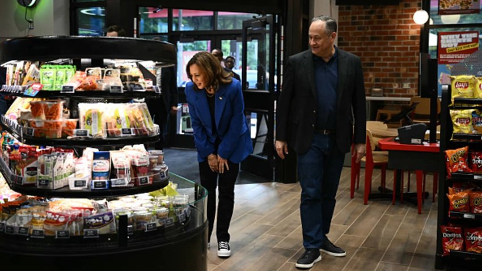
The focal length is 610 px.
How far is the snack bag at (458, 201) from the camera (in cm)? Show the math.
Opposite edges: (447, 196), (469, 196)
Real size ≈ 15.2 cm
Apparent size = 469 − 447 = 22 px
Distance = focal length × real size / apparent size = 610 × 15.2 / 22 = 421.5 cm
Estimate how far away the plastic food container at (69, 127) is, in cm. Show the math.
Opposite edges: (70, 118), (70, 136)
Real size ≈ 8.4 cm
Apparent size = 136 − 118 = 18 px
Distance = focal length × real size / apparent size = 610 × 8.4 / 18 = 284.7 cm
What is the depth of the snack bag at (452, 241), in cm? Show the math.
Opposite edges: (447, 225), (447, 254)
Real size ≈ 20.3 cm
Apparent size = 254 − 225 = 29 px
Distance = focal length × real size / apparent size = 610 × 20.3 / 29 = 427.0 cm
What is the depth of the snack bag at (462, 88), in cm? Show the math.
Opposite edges: (453, 76), (453, 101)
Real size ≈ 17.3 cm
Apparent size = 101 − 76 = 25 px
Distance = focal length × real size / apparent size = 610 × 17.3 / 25 = 422.1 cm
